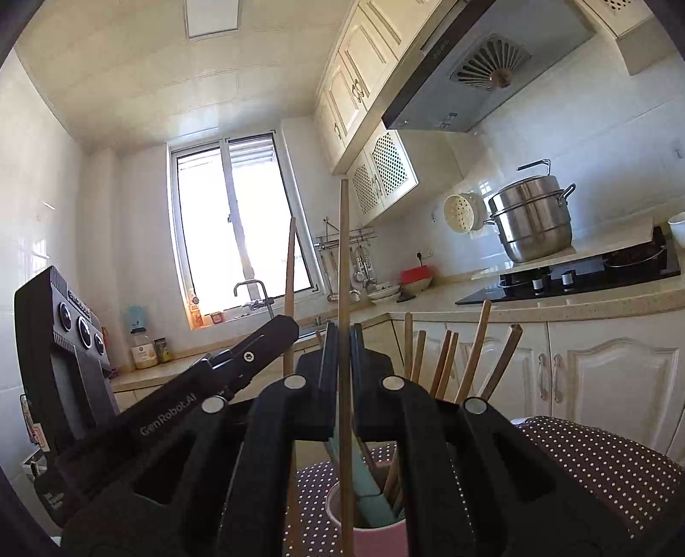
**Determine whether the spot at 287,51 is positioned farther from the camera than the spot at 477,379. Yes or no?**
Yes.

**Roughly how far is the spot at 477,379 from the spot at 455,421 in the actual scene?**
85.6 cm.

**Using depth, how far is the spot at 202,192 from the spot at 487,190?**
187.2 cm.

